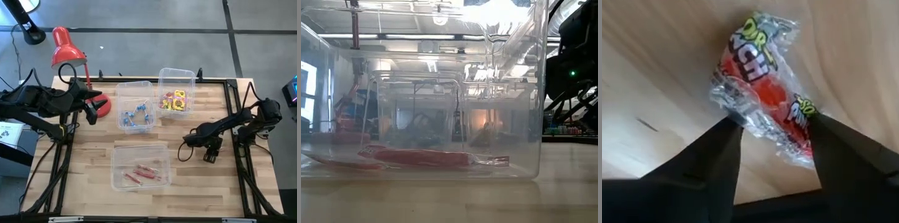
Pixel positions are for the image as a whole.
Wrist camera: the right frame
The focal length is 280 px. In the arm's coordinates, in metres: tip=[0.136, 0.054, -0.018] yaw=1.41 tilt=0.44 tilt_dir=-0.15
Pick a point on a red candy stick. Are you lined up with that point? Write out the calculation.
Red candy stick: pixel (764, 88)
Where the gripper would land: (779, 122)
Error right in the image ≈ -0.007 m
Error up in the image ≈ 0.030 m
Image right, in the arm's axes = (cos(yaw), sin(yaw)) = (cos(1.41), sin(1.41)) = (0.160, 0.987)
Image up, in the arm's axes = (-sin(yaw), cos(yaw)) = (-0.987, 0.160)
Move = error right × image right + error up × image up = -0.007 × (0.160, 0.987) + 0.030 × (-0.987, 0.160) = (-0.031, -0.002) m
New position = tip + move = (0.136, 0.054) + (-0.031, -0.002) = (0.105, 0.052) m
Length of the move = √((-0.031)² + (-0.002)²) = 0.031 m
Lined up (within 0.02 m)? 0.031 ≥ 0.02, so no
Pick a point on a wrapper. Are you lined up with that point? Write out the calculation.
Wrapper: pixel (785, 133)
Where the gripper would land: (779, 122)
Error right in the image ≈ 0.002 m
Error up in the image ≈ 0.007 m (measured parallel to the ground, though from here the point appears below the landing spot)
Image right, in the arm's axes = (cos(yaw), sin(yaw)) = (cos(1.41), sin(1.41)) = (0.160, 0.987)
Image up, in the arm's axes = (-sin(yaw), cos(yaw)) = (-0.987, 0.160)
Move = error right × image right + error up × image up = 0.002 × (0.160, 0.987) + 0.007 × (-0.987, 0.160) = (-0.007, 0.003) m
New position = tip + move = (0.136, 0.054) + (-0.007, 0.003) = (0.129, 0.057) m
Length of the move = √((-0.007)² + 0.003²) = 0.008 m
Lined up (within 0.02 m)? 0.008 < 0.02, so yes
